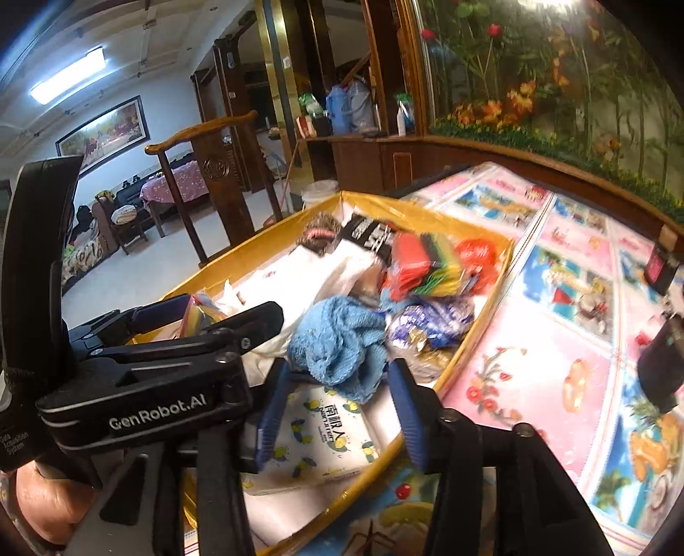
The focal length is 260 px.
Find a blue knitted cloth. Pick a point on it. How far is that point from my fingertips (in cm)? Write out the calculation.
Where the fingertips would meet: at (339, 367), depth ~ 12.9 cm
Blue knitted cloth: at (338, 338), depth ~ 12.9 cm
Ahead = object depth - fingertip depth = 12.9 - 12.9 = 0.0 cm
Right of the fingertips ~ -0.1 cm
Down from the fingertips ~ -1.5 cm
Total distance = sqrt(ahead**2 + right**2 + down**2) = sqrt(0.0**2 + (-0.1)**2 + (-1.5)**2) = 1.5 cm
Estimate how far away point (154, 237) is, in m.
2.99
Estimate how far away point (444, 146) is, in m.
1.16
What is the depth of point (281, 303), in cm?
17.3
